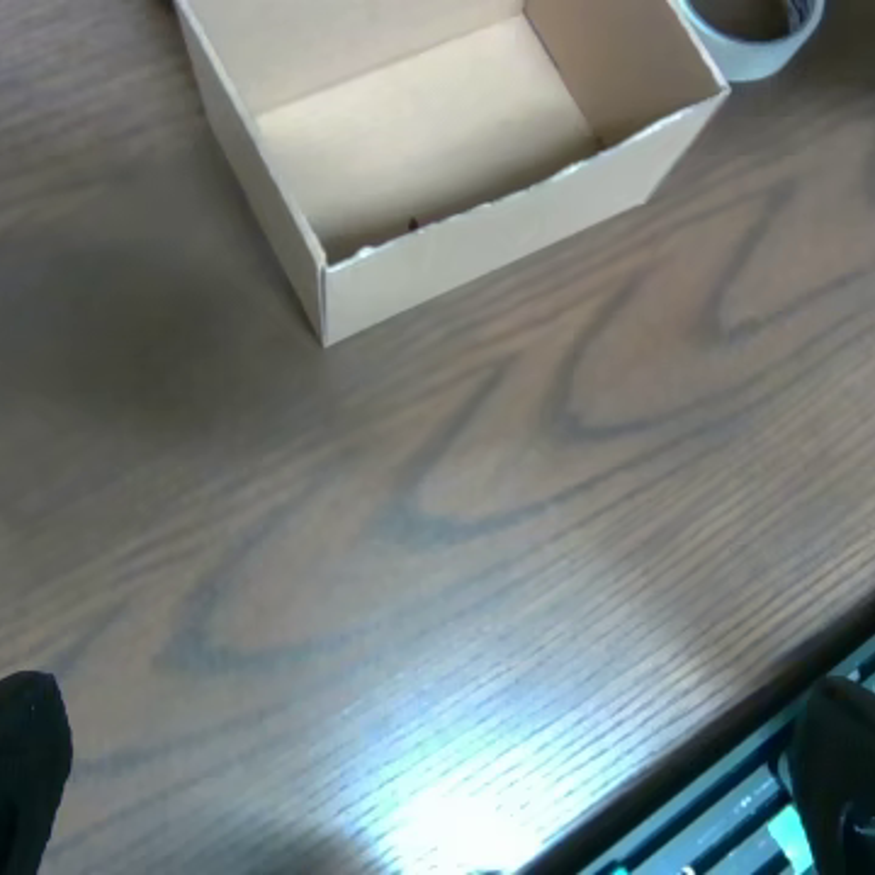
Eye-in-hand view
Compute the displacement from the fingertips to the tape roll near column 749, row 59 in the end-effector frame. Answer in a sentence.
The hand-frame displacement from the fingertips to the tape roll near column 749, row 59 is 6.9 inches to the right, 2.8 inches up and 16.0 inches forward.

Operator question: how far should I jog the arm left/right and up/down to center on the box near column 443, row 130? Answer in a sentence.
The horizontal and vertical correction to target the box near column 443, row 130 is 0.3 inches to the right and 1.4 inches up.

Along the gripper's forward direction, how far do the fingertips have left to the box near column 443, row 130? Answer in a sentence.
Depth-wise, along the approach, the box near column 443, row 130 lies in front of the fingers by 14.9 inches.

